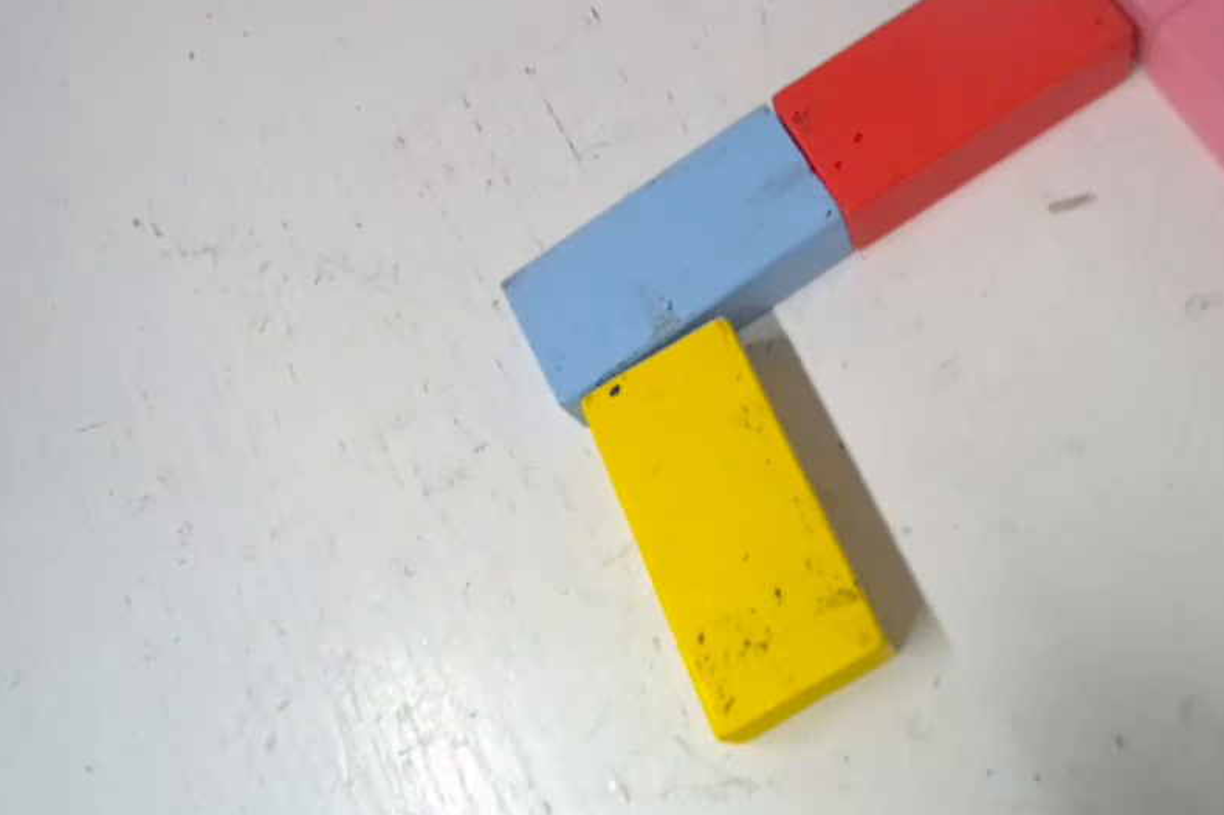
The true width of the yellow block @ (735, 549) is 30 mm.
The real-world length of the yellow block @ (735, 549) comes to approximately 61 mm.
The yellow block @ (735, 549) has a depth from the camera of 169 mm.
